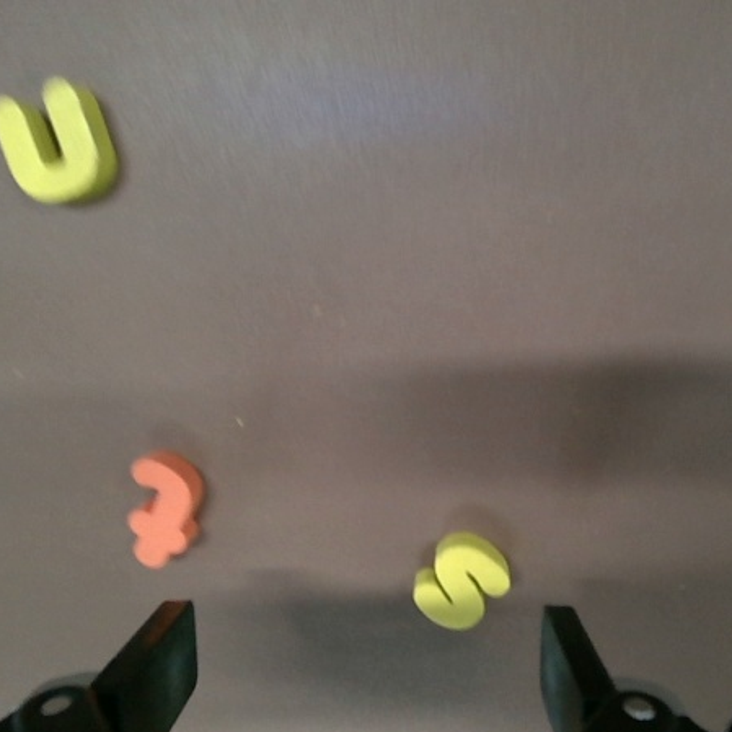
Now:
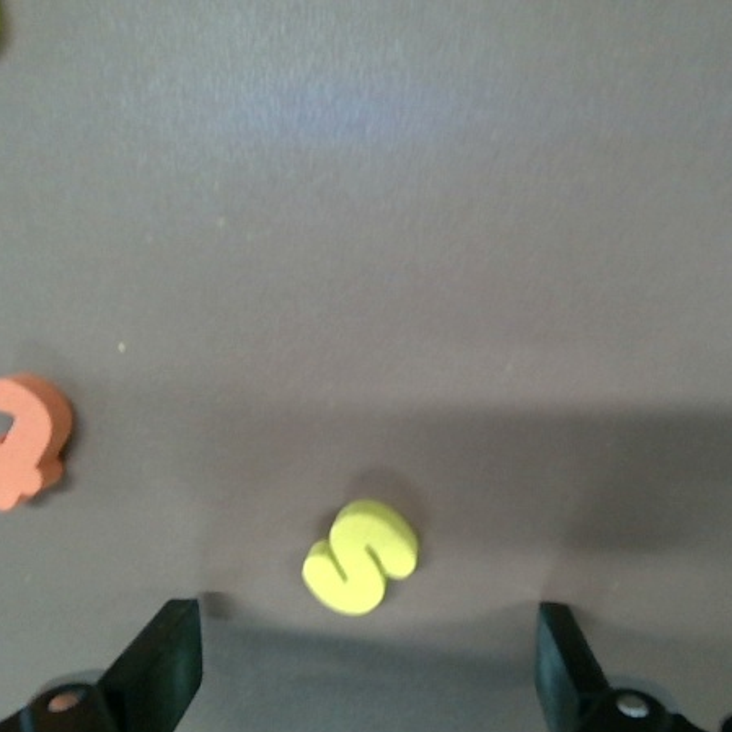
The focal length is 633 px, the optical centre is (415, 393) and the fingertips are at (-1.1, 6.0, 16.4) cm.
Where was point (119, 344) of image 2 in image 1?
[238, 419]
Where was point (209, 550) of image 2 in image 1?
[330, 584]
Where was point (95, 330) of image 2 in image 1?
[216, 409]
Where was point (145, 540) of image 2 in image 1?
[275, 581]
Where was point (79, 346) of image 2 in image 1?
[203, 424]
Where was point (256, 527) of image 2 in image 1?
[369, 561]
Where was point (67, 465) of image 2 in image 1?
[203, 524]
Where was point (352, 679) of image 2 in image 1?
[461, 682]
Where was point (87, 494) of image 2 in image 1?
[221, 547]
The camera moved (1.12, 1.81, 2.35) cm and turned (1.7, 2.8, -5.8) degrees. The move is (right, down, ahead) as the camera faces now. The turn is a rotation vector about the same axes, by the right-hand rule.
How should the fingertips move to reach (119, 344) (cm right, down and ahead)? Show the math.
Match in image 1: (238, 419)
Lens distortion: small
Without the rotation = (238, 419) rotated by (-1.7, -2.8, 5.8) degrees = (201, 418)
Shift in x = 201 − 119 = 82 px
Pixels from centre = 201 − 415 = -214 px
Depth = (focal length × move right − pixels from centre × move ahead) ÷ shift = (633 × 1.12 − (-214) × 2.35) ÷ 82 = (708.96 − (-502.9)) ÷ 82 = 1211.86 ÷ 82 = 14.8 cm
Right of the camera = (x − centre x) × depth ÷ focal length = (119 − 415) × 14.8 ÷ 633 = -6.9 cm
Down from the camera = (y − centre y) × depth ÷ focal length = (344 − 393) × 14.8 ÷ 633 = -1.1 cm
Offset = (right, down, depth) − fingertips = (-6.9, -1.1, 14.8) − (-1.1, 6.0, 16.4) = (-5.8, -7.1, -1.6) cm
Is that point where the fingertips would close? no
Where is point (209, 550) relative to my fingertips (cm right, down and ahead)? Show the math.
Match in image 1: (330, 584)
Lens distortion: small
Without the rotation = (330, 584) rotated by (-1.7, -2.8, 5.8) degrees = (277, 595)
Shift in x = 277 − 209 = 68 px
Pixels from centre = 277 − 415 = -138 px
Depth = (focal length × move right − pixels from centre × move ahead) ÷ shift = (633 × 1.12 − (-138) × 2.35) ÷ 68 = (708.96 − (-324.3)) ÷ 68 = 1033.26 ÷ 68 = 15.2 cm
Right of the camera = (x − centre x) × depth ÷ focal length = (209 − 415) × 15.2 ÷ 633 = -4.9 cm
Down from the camera = (y − centre y) × depth ÷ focal length = (550 − 393) × 15.2 ÷ 633 = 3.8 cm
Offset = (right, down, depth) − fingertips = (-4.9, 3.8, 15.2) − (-1.1, 6.0, 16.4) = (-3.8, -2.2, -1.2) cm
Is that point where the fingertips would close? no
